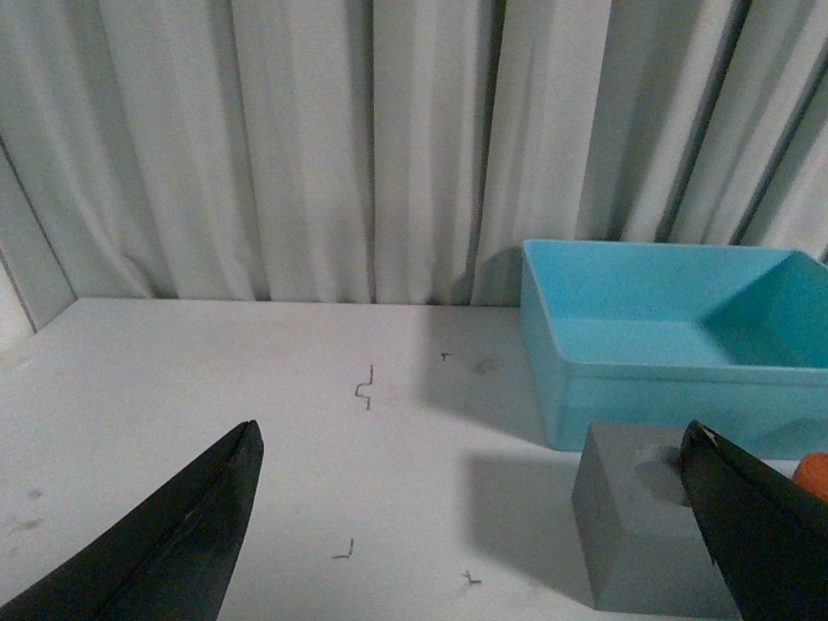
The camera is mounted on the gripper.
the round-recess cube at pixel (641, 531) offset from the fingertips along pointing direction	4.4in.
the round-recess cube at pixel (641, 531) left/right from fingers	4.7in right.
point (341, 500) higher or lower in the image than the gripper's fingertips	Lower.
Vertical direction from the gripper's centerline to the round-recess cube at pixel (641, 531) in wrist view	Down.
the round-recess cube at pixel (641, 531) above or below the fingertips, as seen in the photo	Below.
